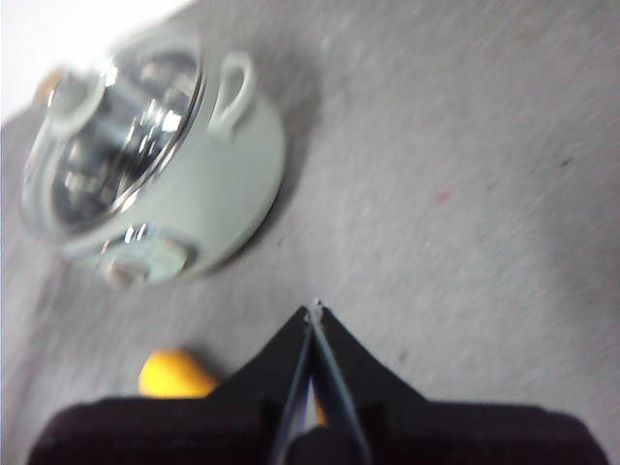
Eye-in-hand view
gripper tip distance to the lid @ (76, 169) - 392 mm
the pot handle @ (231, 107) forward separation from the gripper tips along the approach axis - 236 mm
the pot handle @ (231, 107) horizontal side vs hand - Left
wrist frame vert delta from the gripper's centerline to the pot handle @ (231, 107) - 40 mm up
